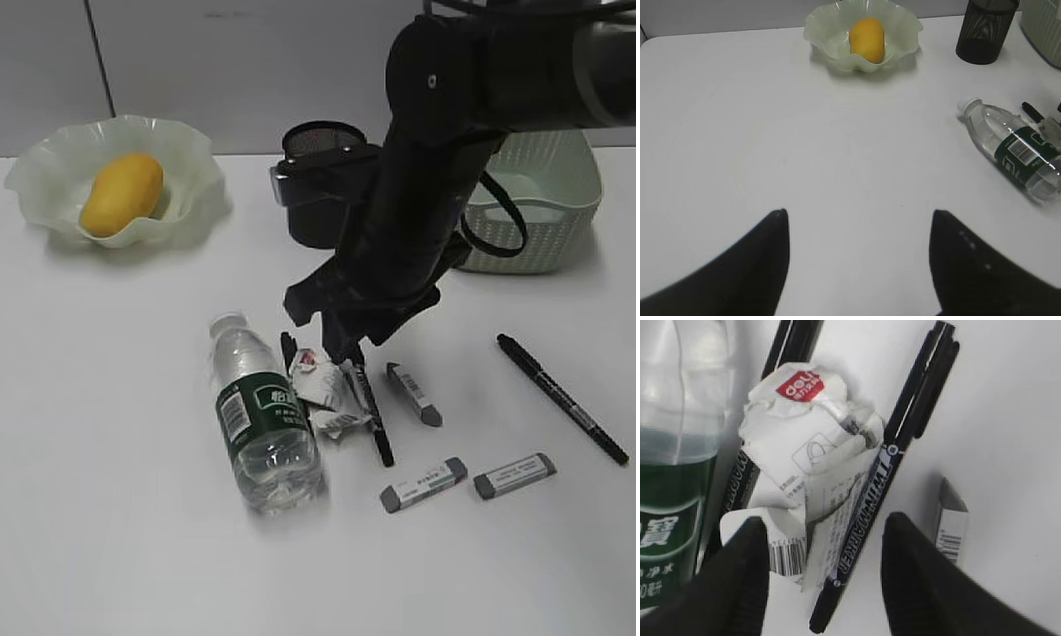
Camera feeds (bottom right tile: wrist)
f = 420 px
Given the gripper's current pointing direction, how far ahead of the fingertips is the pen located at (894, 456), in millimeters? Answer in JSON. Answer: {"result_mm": 47}
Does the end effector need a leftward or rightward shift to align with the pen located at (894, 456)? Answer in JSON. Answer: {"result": "right"}
